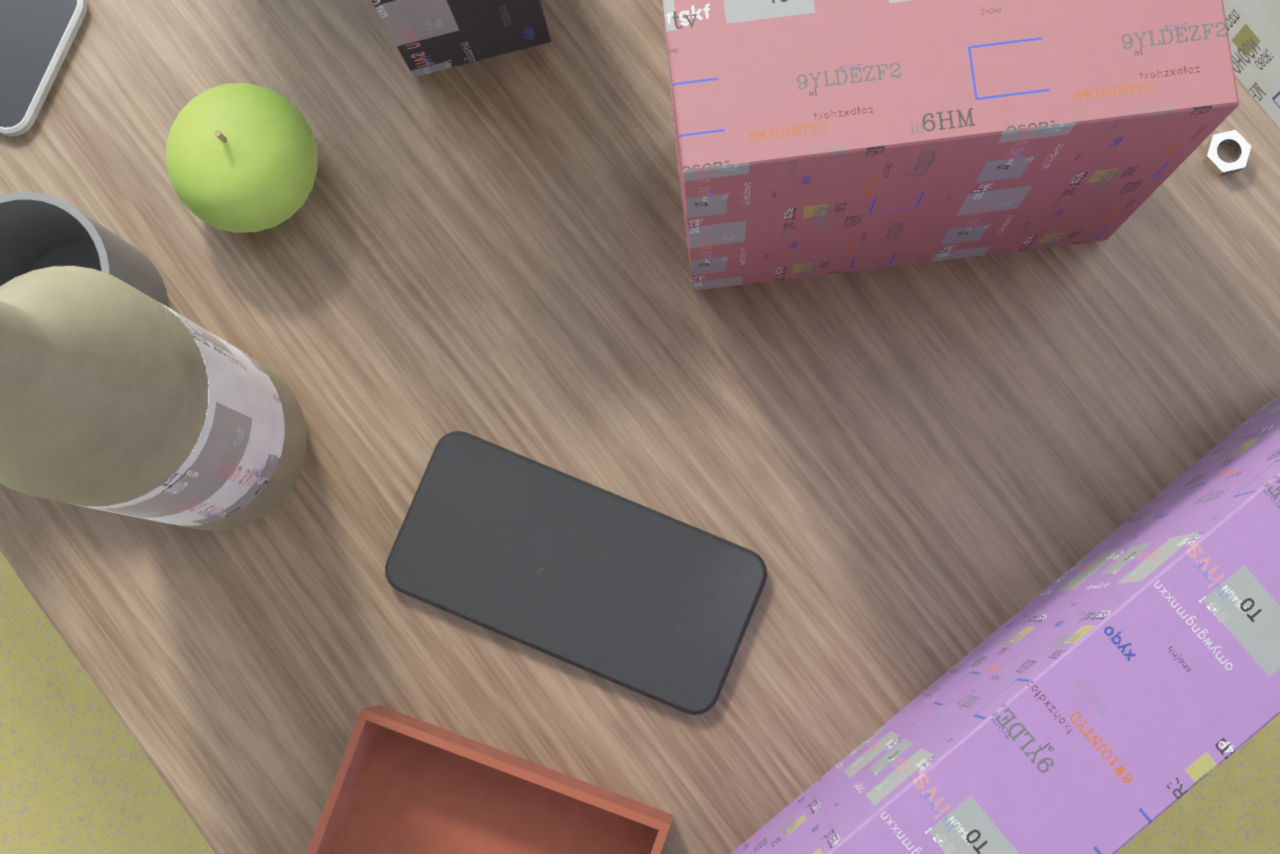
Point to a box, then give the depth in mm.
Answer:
[929, 125], 575 mm

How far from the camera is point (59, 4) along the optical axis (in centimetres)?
79.4

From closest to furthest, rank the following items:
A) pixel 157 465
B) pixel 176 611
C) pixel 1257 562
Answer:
pixel 1257 562 < pixel 157 465 < pixel 176 611

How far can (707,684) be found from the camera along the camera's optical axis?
0.749 metres

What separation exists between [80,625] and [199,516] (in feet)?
0.341

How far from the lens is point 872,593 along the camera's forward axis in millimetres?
758

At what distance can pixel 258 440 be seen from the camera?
2.289 feet

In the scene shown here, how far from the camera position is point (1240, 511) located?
559 millimetres

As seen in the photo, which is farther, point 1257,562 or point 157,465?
point 157,465

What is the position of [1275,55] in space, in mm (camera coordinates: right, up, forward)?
(418, 244, 1205)

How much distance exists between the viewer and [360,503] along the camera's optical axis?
772mm

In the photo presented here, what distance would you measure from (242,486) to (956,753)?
0.301m

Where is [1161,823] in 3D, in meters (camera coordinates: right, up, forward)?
(0.443, -0.337, 1.557)

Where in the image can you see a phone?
(576, 572)

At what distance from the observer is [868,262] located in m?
0.758

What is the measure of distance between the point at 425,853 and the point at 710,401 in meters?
0.220

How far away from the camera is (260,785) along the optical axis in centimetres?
76.1

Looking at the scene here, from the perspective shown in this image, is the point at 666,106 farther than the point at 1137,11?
Yes

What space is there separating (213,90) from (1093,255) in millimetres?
371
